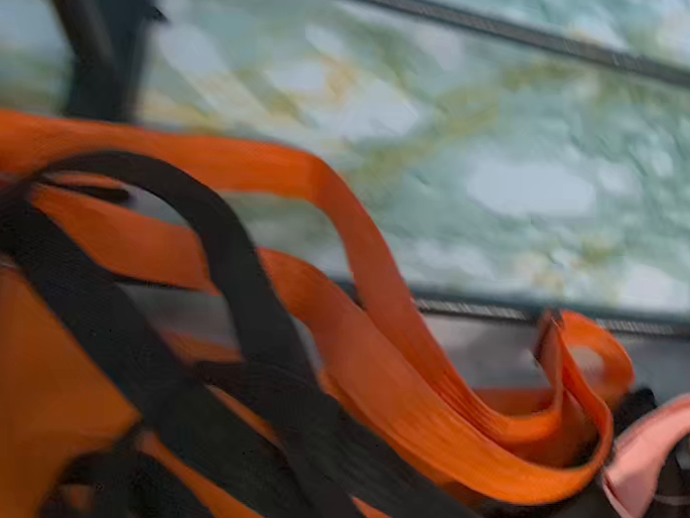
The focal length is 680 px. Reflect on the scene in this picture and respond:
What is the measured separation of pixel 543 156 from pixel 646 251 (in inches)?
3.70

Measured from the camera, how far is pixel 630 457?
0.300 metres

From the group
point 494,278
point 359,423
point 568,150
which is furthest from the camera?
point 568,150

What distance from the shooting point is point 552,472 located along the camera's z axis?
0.942 feet

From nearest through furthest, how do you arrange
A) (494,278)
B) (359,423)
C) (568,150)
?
1. (359,423)
2. (494,278)
3. (568,150)

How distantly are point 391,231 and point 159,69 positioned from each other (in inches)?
6.07

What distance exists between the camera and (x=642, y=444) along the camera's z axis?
30.1 cm

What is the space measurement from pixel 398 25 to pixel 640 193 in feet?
0.655

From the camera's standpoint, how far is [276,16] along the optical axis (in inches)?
18.76

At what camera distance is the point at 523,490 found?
0.937ft

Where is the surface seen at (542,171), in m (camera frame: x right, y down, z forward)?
(0.135, -0.057, 0.449)

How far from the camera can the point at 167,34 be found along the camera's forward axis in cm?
45.9

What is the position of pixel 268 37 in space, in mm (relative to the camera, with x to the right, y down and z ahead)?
(-39, -127, 468)

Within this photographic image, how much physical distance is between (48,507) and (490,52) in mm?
370

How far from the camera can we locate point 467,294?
0.401 metres

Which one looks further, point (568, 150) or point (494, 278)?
point (568, 150)

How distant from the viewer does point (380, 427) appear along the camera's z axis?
0.296m

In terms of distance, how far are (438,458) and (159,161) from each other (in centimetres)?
16.5

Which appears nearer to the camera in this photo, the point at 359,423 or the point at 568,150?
the point at 359,423

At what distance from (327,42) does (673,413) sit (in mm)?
311

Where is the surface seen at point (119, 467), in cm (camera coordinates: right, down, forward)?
(-7.6, 7.1, 27.7)

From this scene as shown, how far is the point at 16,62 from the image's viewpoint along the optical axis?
433mm
